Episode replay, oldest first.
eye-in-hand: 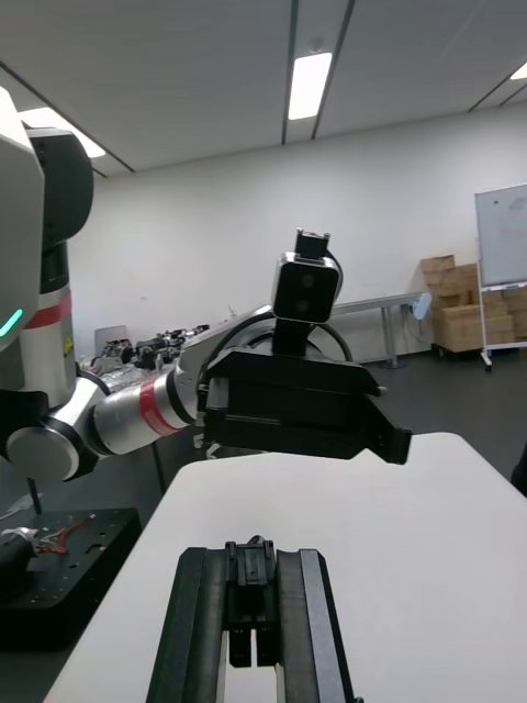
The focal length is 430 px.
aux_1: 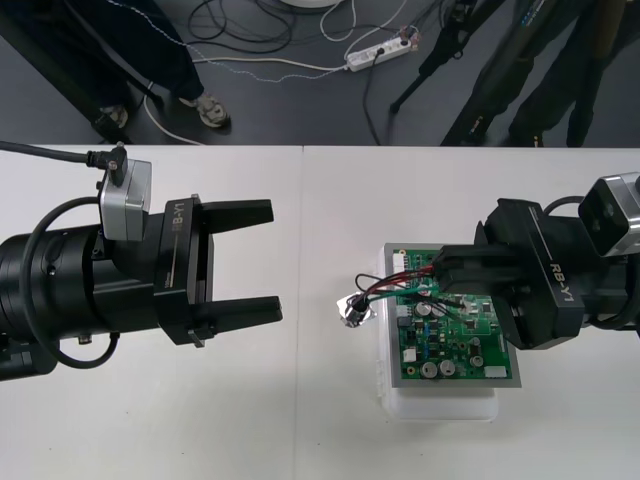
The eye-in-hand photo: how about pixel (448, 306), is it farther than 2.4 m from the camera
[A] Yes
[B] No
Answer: [A]
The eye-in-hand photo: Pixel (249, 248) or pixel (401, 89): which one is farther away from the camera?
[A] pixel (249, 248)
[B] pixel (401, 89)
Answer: [A]
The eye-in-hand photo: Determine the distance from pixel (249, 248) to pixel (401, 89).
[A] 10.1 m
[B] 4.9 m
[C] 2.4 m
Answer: [C]
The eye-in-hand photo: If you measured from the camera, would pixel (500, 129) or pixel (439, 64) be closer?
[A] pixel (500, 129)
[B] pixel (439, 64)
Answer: [B]
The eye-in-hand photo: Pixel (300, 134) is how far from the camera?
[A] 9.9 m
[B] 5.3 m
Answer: [B]
